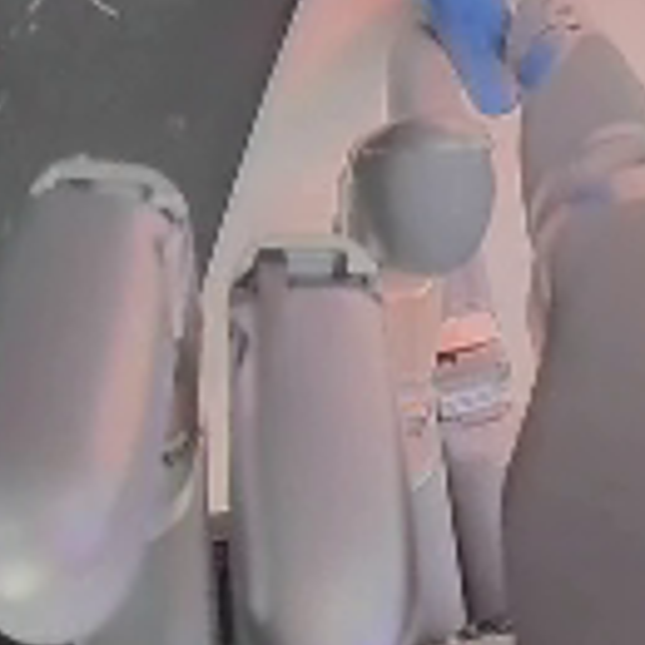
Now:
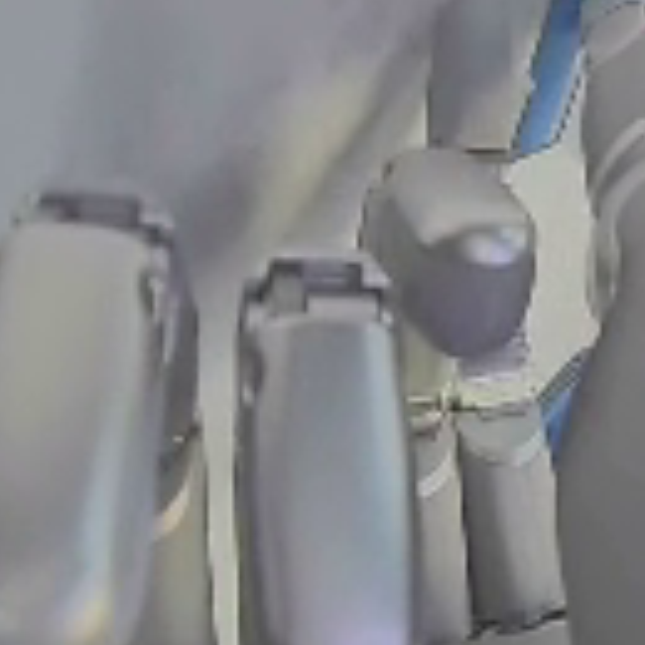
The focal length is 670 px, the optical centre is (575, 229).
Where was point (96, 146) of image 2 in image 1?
out of view
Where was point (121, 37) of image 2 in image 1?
out of view
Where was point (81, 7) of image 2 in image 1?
out of view
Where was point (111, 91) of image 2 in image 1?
out of view
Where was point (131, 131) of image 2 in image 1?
out of view
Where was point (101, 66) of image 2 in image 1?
out of view
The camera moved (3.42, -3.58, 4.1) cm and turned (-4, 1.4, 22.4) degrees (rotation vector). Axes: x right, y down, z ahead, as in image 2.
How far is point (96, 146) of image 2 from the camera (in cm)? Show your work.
Same point in image 1: out of view, so can't triangulate
Estimated depth ≈ 8.2 cm
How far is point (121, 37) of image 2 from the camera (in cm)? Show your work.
Same point in image 1: out of view, so can't triangulate
Estimated depth ≈ 7.7 cm
